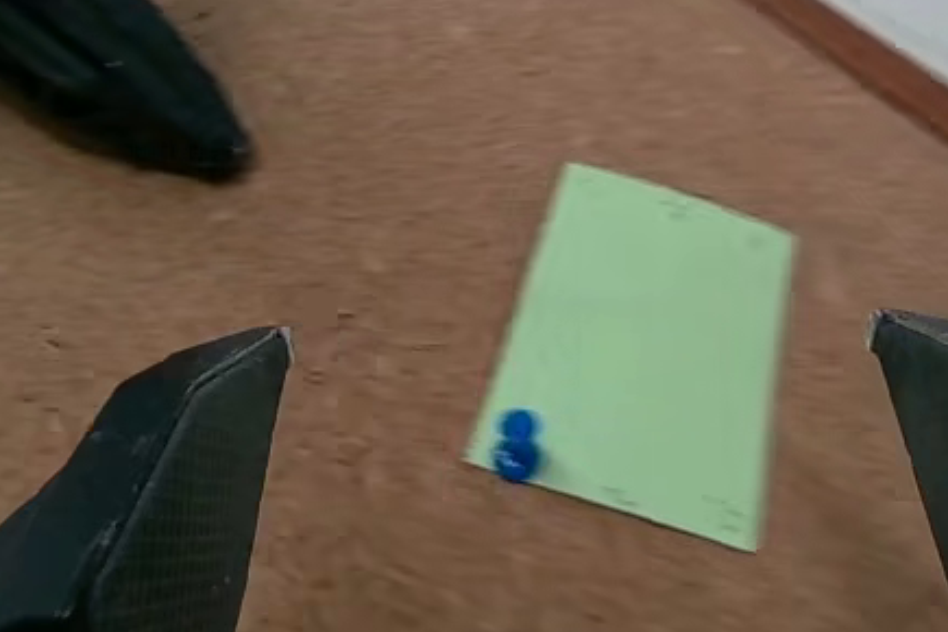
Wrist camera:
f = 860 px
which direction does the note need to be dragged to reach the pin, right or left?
left
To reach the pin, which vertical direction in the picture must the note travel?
down
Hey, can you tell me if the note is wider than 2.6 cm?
yep
